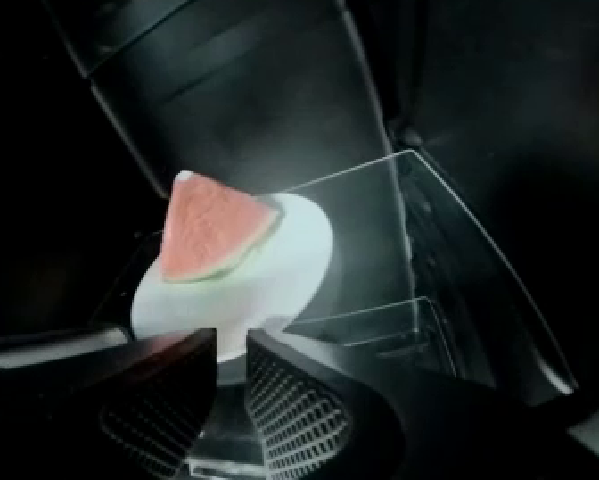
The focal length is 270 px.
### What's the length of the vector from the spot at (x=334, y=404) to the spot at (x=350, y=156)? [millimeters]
248 mm.

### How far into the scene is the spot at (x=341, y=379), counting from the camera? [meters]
0.075 m.

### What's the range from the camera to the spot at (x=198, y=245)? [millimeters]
152 mm.

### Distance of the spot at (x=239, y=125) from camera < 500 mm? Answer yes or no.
Yes.

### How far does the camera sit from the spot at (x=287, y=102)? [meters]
0.242 m.

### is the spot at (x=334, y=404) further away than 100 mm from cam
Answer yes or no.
No.

